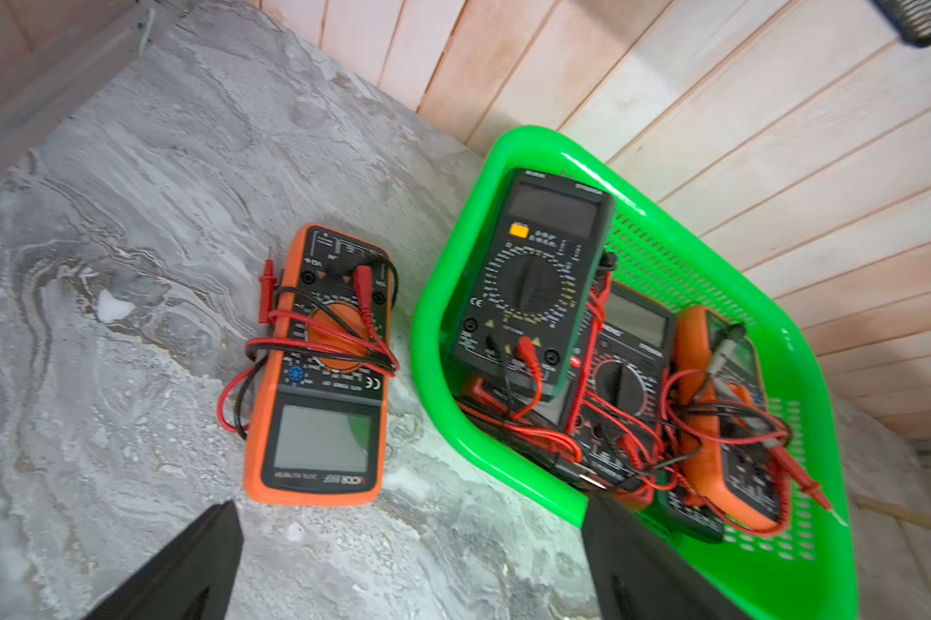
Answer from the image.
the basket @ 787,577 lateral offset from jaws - Right by 0.283m
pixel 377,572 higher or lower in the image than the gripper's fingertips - Lower
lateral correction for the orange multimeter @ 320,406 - Left
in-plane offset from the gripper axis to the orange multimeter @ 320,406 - Left by 0.055m, down by 0.062m
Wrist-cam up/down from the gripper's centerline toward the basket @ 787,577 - Down
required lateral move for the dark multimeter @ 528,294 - Right
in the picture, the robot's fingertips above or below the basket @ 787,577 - Above
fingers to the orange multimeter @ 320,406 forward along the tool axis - 0.109m
